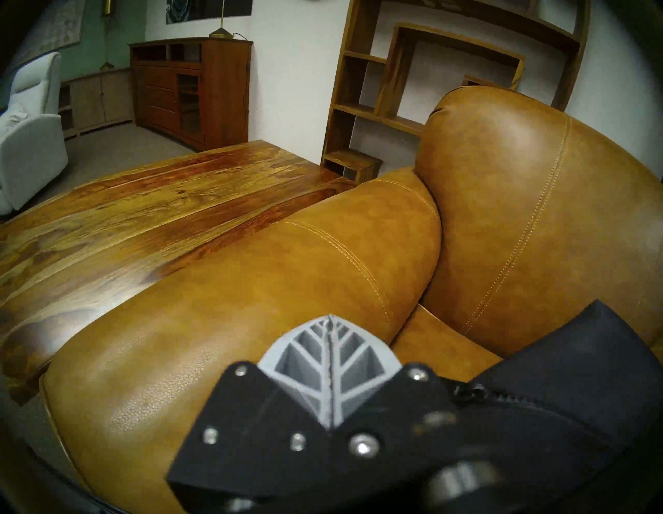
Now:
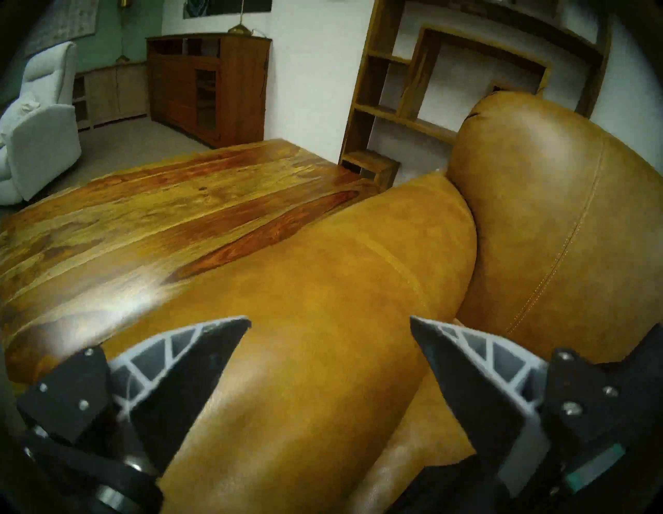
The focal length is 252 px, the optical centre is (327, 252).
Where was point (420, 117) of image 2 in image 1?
[399, 115]
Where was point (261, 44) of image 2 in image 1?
[242, 47]
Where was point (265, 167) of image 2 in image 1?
[244, 169]
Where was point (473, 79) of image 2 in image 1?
[449, 75]
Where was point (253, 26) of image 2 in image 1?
[234, 30]
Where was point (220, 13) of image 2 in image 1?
[201, 17]
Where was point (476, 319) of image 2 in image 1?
[444, 305]
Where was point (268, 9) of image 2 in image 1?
[249, 13]
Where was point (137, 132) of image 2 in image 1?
[123, 138]
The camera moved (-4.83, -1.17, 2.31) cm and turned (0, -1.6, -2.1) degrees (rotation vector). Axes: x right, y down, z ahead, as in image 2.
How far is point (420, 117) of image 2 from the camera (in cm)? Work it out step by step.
Same point in image 1: (399, 115)
Lens distortion: small
With the camera's turn undone = (399, 115) rotated by (0, 1.6, 2.1) degrees = (412, 117)
Disparity in x = 412 - 420 = -8 px, too small to triangulate
Depth ~ 145.7 cm
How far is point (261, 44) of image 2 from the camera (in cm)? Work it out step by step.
Same point in image 1: (242, 47)
Lens distortion: too large to triangulate
Depth ~ 173.8 cm
